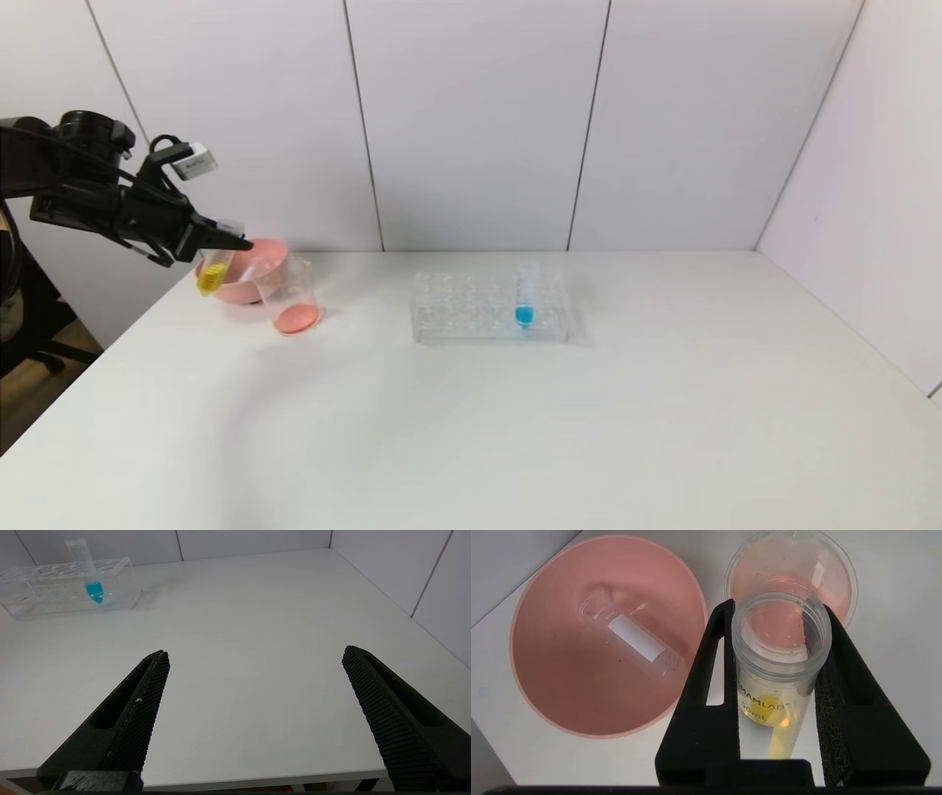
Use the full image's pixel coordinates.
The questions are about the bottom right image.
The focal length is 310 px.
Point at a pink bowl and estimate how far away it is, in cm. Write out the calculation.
Location: (561, 691)
Opposite edges: (566, 731), (643, 538)
Span in the image = √((643 − 566)² + (731 − 538)²) = 208 px
Real span ≈ 14.8 cm
Depth = focal length × real span / span in the image = 310 × 14.8 / 208 = 22.1 cm
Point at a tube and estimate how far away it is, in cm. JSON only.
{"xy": [776, 681], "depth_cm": 9.6}
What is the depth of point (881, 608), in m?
0.288
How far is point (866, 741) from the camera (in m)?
0.068
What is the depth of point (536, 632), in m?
0.244
